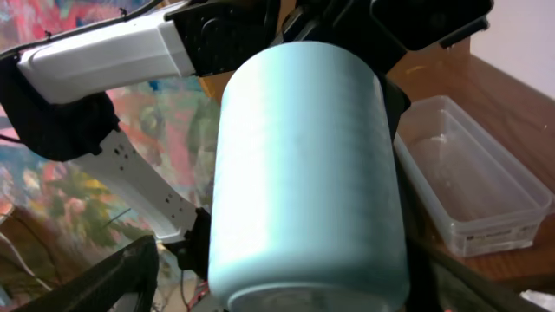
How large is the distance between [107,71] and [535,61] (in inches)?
32.61

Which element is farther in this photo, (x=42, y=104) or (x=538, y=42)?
(x=538, y=42)

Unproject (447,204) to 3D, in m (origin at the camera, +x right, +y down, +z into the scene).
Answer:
(0.313, 0.090, 0.508)

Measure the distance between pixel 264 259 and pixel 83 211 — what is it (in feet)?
4.896

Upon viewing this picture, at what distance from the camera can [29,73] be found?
26.3 cm

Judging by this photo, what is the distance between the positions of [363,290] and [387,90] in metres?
0.121

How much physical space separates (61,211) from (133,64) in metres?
1.348

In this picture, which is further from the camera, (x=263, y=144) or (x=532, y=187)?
(x=532, y=187)

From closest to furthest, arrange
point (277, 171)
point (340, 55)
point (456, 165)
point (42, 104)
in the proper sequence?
point (277, 171) < point (340, 55) < point (42, 104) < point (456, 165)

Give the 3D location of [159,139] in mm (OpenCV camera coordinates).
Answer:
(-431, -54, 1049)

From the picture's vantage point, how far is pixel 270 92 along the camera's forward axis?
0.089m

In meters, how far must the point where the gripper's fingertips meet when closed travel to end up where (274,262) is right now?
0.032

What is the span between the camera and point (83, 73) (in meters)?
0.264

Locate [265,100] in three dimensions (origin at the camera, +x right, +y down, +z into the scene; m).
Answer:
(-0.003, -0.017, 0.088)

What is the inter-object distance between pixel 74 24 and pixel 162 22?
31.04 inches

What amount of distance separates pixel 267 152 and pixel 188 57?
190mm

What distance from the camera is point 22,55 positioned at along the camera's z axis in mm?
261

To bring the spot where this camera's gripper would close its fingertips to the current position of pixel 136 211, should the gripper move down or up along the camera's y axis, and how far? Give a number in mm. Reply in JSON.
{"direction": "down", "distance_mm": 47}

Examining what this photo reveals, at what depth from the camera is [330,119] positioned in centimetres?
8.1

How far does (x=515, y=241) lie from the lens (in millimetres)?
400

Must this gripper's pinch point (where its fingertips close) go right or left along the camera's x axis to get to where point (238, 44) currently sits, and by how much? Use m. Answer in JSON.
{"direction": "left", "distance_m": 0.029}

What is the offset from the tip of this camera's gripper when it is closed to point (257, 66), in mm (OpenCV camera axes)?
(-6, -66, 4)

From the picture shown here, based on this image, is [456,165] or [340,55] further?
[456,165]

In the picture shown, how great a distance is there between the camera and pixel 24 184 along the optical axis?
3.818 ft

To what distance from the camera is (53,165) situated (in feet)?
3.642

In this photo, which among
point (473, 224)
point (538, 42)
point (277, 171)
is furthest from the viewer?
point (538, 42)

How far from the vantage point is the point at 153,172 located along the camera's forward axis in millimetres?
413
